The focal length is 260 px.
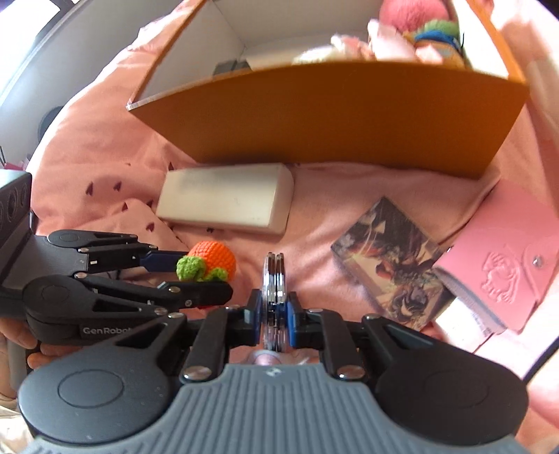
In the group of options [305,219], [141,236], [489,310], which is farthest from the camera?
[141,236]

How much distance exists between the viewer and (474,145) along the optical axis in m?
0.13

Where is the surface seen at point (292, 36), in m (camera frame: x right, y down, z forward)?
(0.026, -0.282, 0.290)

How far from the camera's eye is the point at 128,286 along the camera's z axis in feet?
0.43

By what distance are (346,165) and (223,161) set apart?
129 mm

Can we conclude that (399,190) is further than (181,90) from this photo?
Yes

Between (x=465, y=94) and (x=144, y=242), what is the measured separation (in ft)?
0.98

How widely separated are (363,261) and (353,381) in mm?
133

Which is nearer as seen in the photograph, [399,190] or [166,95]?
[166,95]

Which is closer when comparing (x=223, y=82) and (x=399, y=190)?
(x=223, y=82)

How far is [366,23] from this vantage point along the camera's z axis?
0.24 m

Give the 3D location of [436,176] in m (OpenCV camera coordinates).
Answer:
(0.131, -0.048, 0.179)

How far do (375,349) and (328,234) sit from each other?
0.15 m

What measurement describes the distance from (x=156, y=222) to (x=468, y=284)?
0.958 ft

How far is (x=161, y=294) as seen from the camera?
142 mm

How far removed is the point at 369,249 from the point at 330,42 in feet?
0.90

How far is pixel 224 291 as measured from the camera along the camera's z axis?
0.611ft

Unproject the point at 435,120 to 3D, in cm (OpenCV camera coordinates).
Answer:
(10.0, -7.1, 12.9)

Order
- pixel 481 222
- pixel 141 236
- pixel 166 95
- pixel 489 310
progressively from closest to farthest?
pixel 489 310, pixel 481 222, pixel 166 95, pixel 141 236

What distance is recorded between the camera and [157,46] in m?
0.33

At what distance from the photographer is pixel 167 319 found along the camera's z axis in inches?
3.32

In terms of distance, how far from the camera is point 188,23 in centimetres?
21.9

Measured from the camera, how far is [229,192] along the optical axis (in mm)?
245
